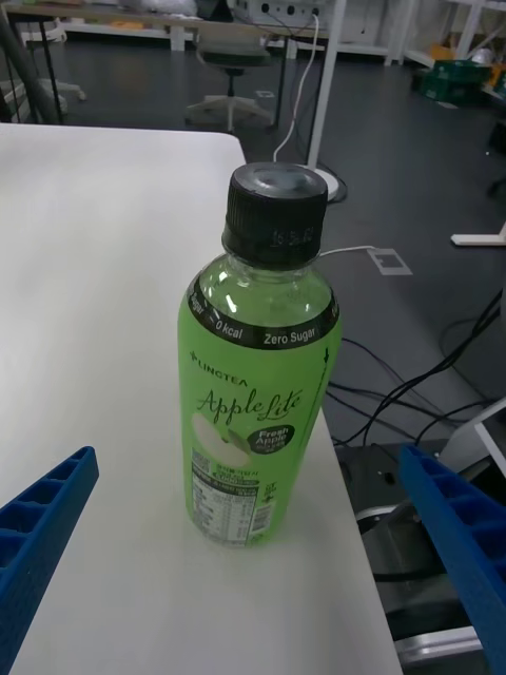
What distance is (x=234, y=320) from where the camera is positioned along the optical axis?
13.4 cm

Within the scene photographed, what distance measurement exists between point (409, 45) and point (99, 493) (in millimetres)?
6274

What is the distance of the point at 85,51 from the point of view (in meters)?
4.81

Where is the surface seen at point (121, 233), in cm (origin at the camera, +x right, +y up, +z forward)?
(-15.3, 12.6, 48.9)

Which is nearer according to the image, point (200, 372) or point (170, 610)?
point (200, 372)

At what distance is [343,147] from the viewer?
9.881 feet

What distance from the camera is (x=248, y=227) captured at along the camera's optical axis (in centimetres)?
12.3

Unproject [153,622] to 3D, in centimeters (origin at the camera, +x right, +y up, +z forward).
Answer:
(-5.0, -14.6, 21.1)

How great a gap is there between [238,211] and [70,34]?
647.4 centimetres

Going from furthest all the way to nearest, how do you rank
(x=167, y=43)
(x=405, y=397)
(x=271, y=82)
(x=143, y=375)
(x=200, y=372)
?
(x=167, y=43) > (x=271, y=82) > (x=405, y=397) > (x=143, y=375) > (x=200, y=372)

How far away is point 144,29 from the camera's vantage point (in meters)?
5.01

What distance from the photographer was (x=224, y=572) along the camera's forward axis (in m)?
0.23

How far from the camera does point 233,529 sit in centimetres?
22.0

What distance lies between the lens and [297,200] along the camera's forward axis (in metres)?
0.12

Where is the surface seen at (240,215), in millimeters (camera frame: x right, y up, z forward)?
(-3, 37, 123)

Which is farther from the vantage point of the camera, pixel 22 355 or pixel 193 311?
pixel 22 355

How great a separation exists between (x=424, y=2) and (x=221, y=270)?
6220 millimetres

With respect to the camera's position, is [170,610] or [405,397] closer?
[170,610]

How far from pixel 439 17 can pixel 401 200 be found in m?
3.92

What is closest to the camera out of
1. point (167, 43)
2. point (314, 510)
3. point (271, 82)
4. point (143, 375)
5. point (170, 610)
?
point (170, 610)

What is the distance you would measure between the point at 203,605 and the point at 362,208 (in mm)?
2343

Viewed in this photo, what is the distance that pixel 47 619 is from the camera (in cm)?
20.8

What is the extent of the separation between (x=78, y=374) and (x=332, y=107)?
13.551 ft
